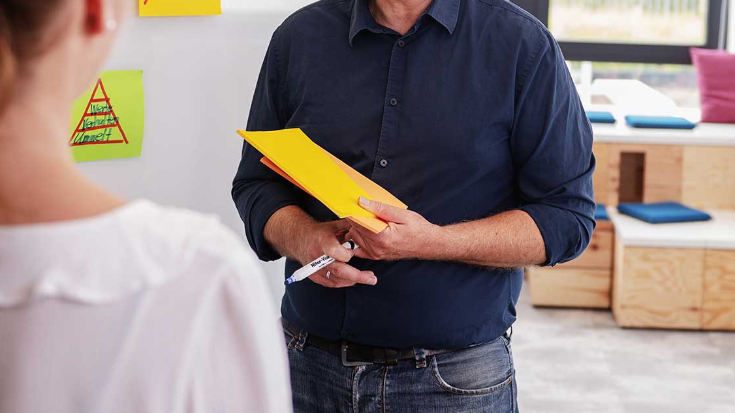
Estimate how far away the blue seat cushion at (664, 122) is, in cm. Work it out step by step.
Edges: (625, 121), (695, 123)
Real span ~ 31.0 cm
Span in the image = sqrt((695 - 625)**2 + (123 - 121)**2) = 70 px
Focal length ~ 1020 px
Distance = focal length * real span / span in the image = 1020 * 31.0 / 70 = 451.7 cm
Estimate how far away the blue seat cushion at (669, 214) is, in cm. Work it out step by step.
Edges: (621, 213), (704, 211)
Real span ~ 34.2 cm
Span in the image = sqrt((704 - 621)**2 + (213 - 211)**2) = 83 px
Distance = focal length * real span / span in the image = 1020 * 34.2 / 83 = 420.3 cm
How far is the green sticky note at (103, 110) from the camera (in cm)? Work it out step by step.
Edges: (107, 70), (107, 159)
Real span ~ 15.5 cm
Span in the image = 159 - 70 = 89 px
Distance = focal length * real span / span in the image = 1020 * 15.5 / 89 = 177.6 cm
